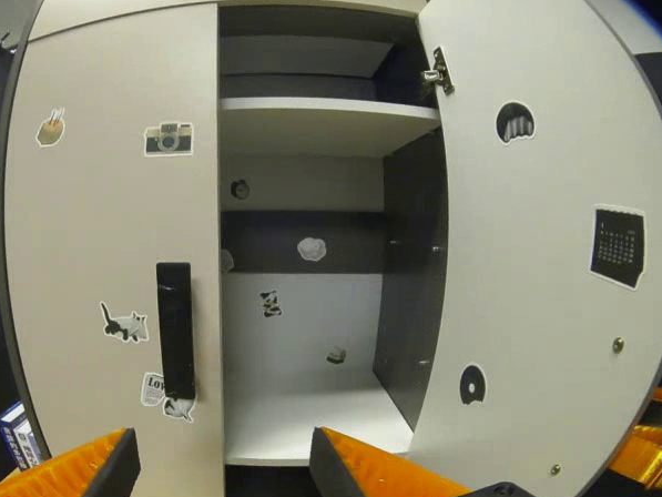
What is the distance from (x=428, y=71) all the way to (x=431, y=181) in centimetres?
15.1

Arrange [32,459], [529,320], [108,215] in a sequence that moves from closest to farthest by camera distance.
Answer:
[529,320] < [108,215] < [32,459]

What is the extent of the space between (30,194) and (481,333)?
46.7cm

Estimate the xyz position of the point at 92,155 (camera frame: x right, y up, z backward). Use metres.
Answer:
(-0.224, 0.111, -0.279)

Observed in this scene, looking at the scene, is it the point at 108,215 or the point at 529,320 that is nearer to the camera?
the point at 529,320

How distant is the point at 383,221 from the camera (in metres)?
0.628

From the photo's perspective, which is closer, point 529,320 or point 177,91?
point 529,320

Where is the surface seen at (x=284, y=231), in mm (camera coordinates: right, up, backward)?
(-79, 33, -603)

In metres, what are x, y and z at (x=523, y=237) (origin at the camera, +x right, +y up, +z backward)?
(0.146, 0.012, -0.237)

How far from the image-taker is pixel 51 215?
274mm

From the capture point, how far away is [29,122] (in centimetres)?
26.2

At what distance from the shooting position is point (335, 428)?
1.414 feet

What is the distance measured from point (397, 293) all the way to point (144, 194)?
1.337 ft

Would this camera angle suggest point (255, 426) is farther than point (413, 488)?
Yes

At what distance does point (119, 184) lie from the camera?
0.285 metres

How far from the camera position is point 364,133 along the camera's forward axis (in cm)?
44.4

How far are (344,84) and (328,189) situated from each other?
0.733ft

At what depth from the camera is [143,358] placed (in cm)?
29.8

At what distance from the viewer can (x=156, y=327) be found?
0.298 meters

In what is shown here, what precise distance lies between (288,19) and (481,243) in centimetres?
36.1

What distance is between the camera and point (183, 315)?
0.883ft

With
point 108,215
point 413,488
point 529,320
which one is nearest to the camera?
point 413,488

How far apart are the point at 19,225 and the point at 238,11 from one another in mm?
378
